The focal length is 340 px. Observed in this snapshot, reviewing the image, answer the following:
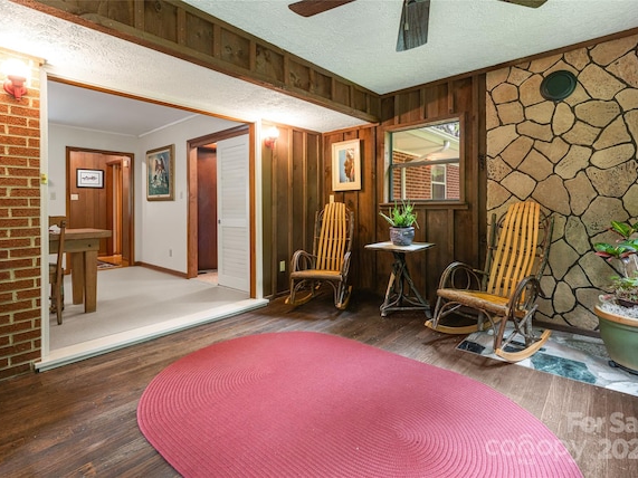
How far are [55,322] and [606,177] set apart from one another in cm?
500

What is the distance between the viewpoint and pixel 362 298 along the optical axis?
162 inches

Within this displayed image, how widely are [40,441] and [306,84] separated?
306 cm

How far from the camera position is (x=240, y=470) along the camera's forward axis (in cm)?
138

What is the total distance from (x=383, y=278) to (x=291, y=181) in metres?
1.69

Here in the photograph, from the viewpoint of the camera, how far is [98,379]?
2.19 meters

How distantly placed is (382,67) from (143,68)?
6.81 ft

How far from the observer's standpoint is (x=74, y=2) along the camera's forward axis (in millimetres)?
1828

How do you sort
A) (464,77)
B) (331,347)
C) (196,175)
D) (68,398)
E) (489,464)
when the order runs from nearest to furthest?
1. (489,464)
2. (68,398)
3. (331,347)
4. (464,77)
5. (196,175)

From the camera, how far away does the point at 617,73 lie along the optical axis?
267cm

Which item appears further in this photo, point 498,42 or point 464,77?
point 464,77

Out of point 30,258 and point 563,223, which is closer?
point 30,258

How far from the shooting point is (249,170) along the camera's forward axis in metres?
4.00

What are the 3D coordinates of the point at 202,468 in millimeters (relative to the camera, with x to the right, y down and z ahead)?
(-475, 939, 1402)

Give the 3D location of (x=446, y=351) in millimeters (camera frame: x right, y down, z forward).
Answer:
(965, 850, 2559)

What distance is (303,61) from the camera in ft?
10.1

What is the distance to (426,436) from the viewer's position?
1580 millimetres

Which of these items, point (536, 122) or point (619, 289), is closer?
point (619, 289)

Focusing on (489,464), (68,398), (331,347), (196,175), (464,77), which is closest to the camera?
(489,464)

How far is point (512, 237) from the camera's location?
2.98 m

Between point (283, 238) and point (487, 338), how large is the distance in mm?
2508

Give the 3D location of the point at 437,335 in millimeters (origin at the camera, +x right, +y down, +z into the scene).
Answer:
(1009, 822, 2878)

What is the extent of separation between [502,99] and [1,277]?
421 centimetres
